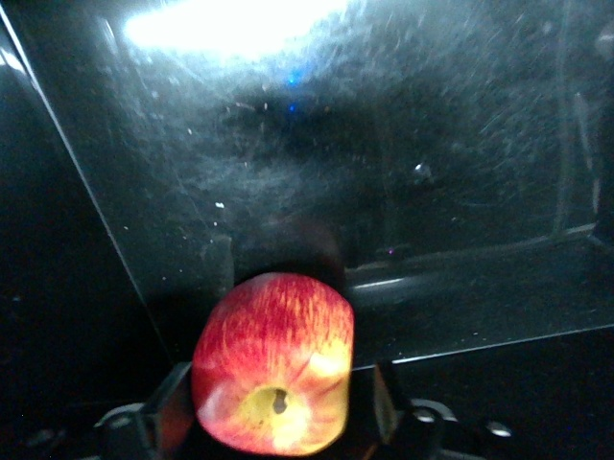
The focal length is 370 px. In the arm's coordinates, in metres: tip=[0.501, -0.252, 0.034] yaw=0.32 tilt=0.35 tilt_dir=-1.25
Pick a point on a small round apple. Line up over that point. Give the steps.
Small round apple: at (272, 376)
Going straight down, the gripper lands at: (286, 374)
Error right in the image ~ -0.003 m
Error up in the image ~ 0.022 m
Image right, in the arm's axes = (cos(yaw), sin(yaw)) = (cos(0.32), sin(0.32)) = (0.949, 0.315)
Image up, in the arm's axes = (-sin(yaw), cos(yaw)) = (-0.315, 0.949)
Move = error right * image right + error up * image up = -0.003 * (0.949, 0.315) + 0.022 * (-0.315, 0.949) = (-0.010, 0.020) m
New position = tip + move = (0.501, -0.252) + (-0.010, 0.020) = (0.491, -0.232) m
Distance to move = sqrt((-0.010)**2 + 0.020**2) = 0.022 m
Lined up already (within 0.02 m)? 0.022 >= 0.02, so no
